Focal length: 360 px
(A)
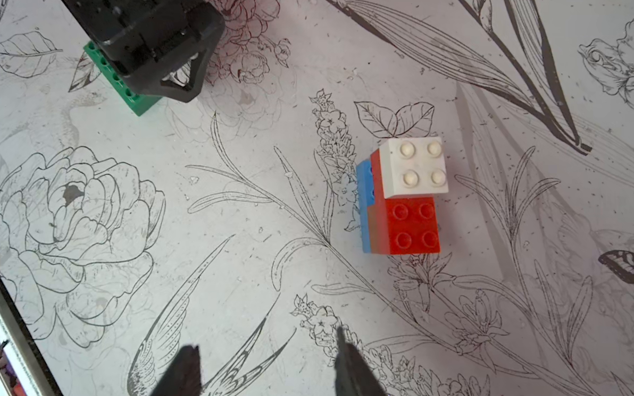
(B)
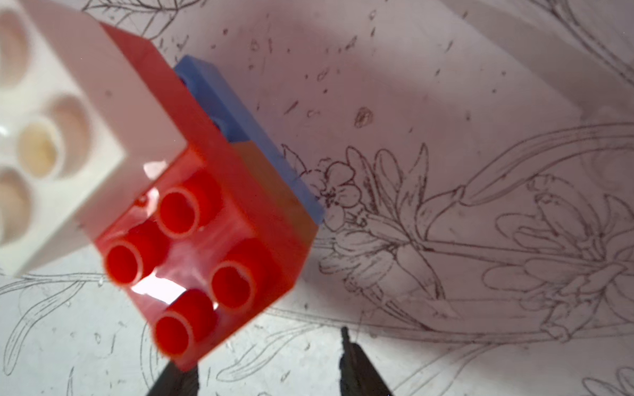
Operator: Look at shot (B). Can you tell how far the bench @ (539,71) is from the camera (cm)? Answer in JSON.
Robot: {"estimate_cm": 10.9}
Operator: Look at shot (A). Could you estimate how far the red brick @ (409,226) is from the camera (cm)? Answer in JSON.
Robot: {"estimate_cm": 23.4}
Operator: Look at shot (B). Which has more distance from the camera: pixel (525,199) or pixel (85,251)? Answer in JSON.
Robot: {"estimate": "pixel (85,251)"}
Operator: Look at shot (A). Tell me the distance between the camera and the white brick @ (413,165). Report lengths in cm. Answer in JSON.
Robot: {"estimate_cm": 21.9}
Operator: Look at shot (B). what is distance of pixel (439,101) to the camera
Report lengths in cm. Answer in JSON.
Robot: {"estimate_cm": 11.4}
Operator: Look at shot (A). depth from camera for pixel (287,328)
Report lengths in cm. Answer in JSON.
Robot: {"estimate_cm": 27.3}
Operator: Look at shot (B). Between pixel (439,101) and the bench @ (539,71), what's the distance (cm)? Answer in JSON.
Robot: {"estimate_cm": 2.7}
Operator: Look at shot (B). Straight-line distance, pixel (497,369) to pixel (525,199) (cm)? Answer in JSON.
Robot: {"estimate_cm": 5.1}
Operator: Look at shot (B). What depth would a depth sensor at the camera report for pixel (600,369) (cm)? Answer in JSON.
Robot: {"estimate_cm": 12.3}
